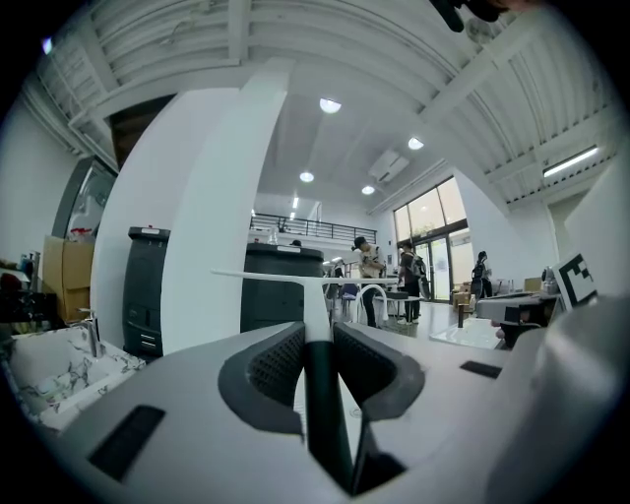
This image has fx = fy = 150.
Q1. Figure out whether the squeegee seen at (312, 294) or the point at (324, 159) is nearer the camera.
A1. squeegee seen at (312, 294)

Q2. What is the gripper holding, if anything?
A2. It is holding a T-shaped tool with a white top and a dark handle, which looks like a squeegee.

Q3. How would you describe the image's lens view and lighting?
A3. Fisheye view, indoor lighting, slightly soft background

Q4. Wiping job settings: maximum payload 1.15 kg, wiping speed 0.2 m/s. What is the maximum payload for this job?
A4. 1.15 kg

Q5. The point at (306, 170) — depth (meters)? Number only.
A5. 5.38

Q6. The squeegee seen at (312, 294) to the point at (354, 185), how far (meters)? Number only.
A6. 6.65

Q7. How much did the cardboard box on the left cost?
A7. I can't tell from the photo what the cardboard box cost.

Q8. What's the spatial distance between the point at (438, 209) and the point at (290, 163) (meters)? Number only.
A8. 5.72

